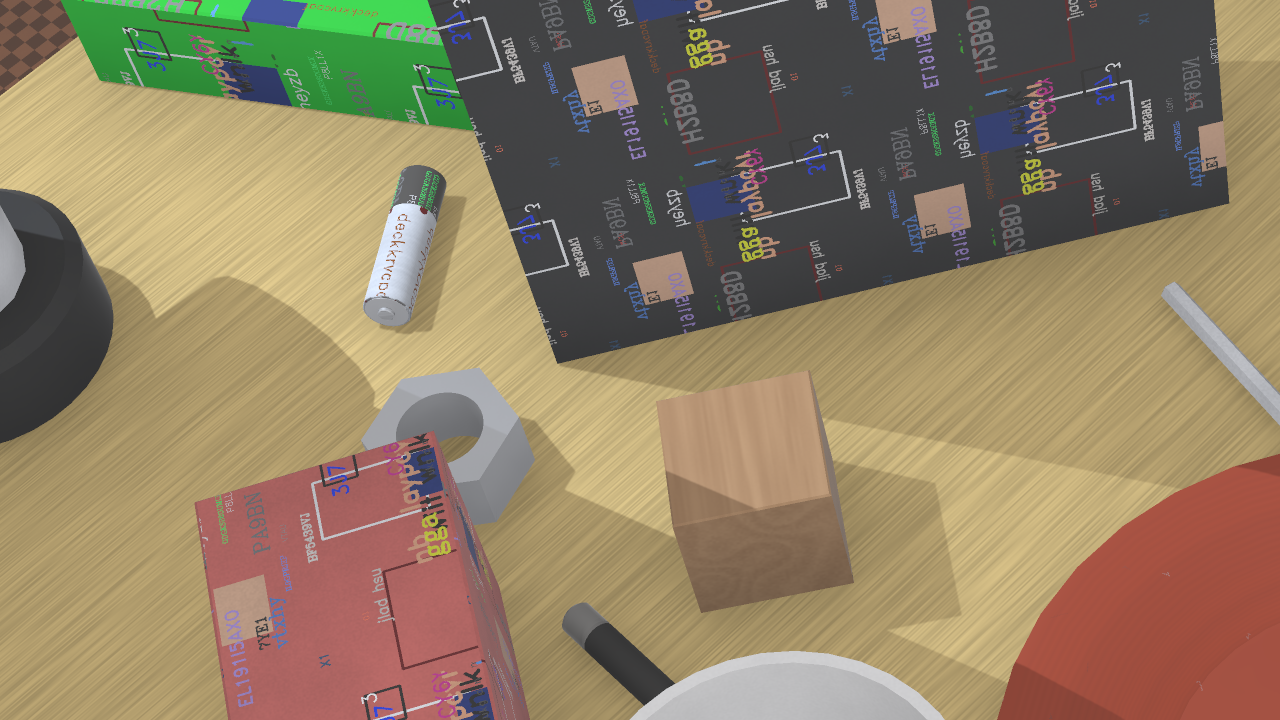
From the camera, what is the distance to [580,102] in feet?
2.628

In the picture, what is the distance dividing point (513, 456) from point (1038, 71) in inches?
6.92

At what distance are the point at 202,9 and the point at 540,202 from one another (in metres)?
0.168

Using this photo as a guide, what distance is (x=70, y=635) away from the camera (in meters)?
0.857

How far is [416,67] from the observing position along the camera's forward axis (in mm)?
927

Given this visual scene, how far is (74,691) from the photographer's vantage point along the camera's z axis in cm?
84.5

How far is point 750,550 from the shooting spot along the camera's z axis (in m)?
0.800

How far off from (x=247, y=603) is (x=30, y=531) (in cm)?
14.6

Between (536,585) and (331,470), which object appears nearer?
(331,470)

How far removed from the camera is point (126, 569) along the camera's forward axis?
2.845ft

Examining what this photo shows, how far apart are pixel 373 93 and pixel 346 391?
105 millimetres

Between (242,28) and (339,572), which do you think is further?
(242,28)

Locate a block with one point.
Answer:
(753, 492)

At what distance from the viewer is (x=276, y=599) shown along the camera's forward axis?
758 millimetres

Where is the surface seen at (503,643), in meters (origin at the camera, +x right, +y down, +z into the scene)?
(-0.035, 0.073, 0.799)

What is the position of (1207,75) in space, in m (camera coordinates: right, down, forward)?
(0.151, -0.076, 0.827)

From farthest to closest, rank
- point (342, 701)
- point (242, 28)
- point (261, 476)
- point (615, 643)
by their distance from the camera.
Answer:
point (242, 28) > point (261, 476) > point (615, 643) > point (342, 701)

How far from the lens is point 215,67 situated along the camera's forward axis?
3.154 feet
